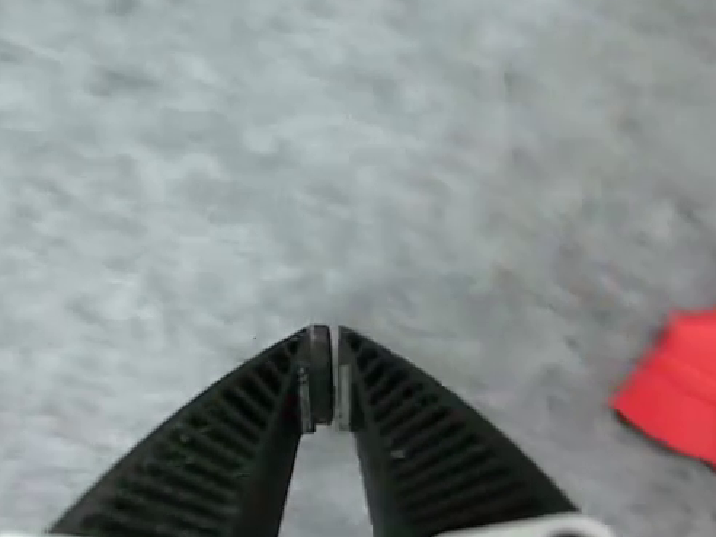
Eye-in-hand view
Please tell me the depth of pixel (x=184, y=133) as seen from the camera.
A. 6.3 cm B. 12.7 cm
B.
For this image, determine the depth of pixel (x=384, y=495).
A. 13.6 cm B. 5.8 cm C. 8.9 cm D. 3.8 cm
C.
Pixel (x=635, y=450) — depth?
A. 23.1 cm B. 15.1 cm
B.
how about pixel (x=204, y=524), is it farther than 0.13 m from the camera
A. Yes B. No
B.
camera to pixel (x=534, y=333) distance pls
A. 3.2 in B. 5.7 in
B.
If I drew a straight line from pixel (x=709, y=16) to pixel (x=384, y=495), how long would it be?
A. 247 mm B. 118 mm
B.
